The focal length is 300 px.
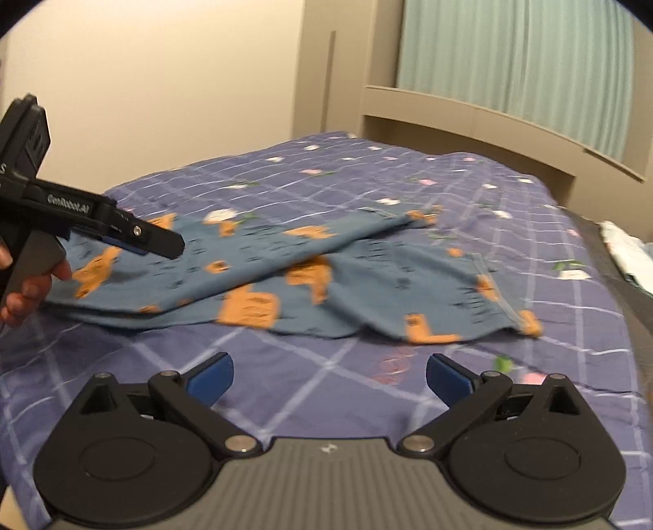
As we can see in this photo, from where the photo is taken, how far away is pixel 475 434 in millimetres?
54

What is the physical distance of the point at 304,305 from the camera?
0.245 meters

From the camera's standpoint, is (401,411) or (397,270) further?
(397,270)

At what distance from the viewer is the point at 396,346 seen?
216 mm

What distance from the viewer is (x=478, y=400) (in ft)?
0.229

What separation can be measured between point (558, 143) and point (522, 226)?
1295mm

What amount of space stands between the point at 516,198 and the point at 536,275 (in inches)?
17.72

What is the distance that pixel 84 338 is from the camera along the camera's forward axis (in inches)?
7.36

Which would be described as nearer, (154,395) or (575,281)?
(154,395)

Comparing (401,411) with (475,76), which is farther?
(475,76)

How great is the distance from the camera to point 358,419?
0.159 metres

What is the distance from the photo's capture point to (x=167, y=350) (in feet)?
0.581

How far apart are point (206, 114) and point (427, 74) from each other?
1.547 meters

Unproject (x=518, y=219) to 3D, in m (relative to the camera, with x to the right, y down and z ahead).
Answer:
(0.389, -0.133, 0.528)

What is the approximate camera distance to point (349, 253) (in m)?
0.313

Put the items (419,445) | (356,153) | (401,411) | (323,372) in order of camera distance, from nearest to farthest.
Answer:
1. (419,445)
2. (401,411)
3. (323,372)
4. (356,153)

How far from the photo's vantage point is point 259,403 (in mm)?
160

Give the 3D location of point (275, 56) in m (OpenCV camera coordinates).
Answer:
(-0.355, -1.480, 1.547)

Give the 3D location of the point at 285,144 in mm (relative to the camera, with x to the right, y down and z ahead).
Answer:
(-167, -517, 1036)

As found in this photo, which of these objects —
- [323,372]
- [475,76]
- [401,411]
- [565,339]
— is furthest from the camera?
[475,76]

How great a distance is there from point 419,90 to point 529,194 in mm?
1597

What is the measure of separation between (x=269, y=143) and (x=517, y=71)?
5.982ft

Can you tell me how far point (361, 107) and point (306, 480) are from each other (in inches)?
78.94
